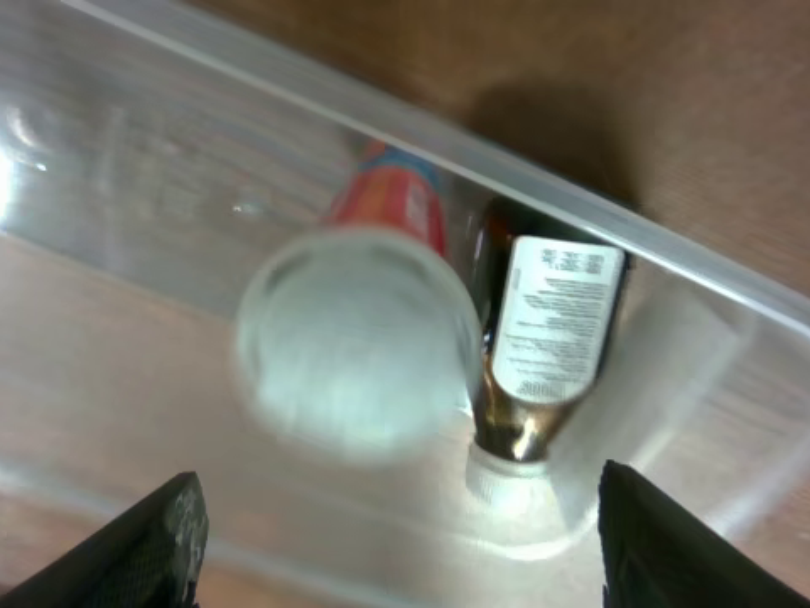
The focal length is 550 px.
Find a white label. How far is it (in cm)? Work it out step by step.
Location: (562, 272)
Edges: (539, 402), (570, 241)
Apparent size = sqrt((570 - 539)^2 + (402 - 241)^2) = 164 px
Real size: about 5.5 cm
Depth = focal length * real size / apparent size = 550 * 5.5 / 164 = 18.4 cm
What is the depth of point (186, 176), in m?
0.211
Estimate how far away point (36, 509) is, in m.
0.306
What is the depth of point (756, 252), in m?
0.208
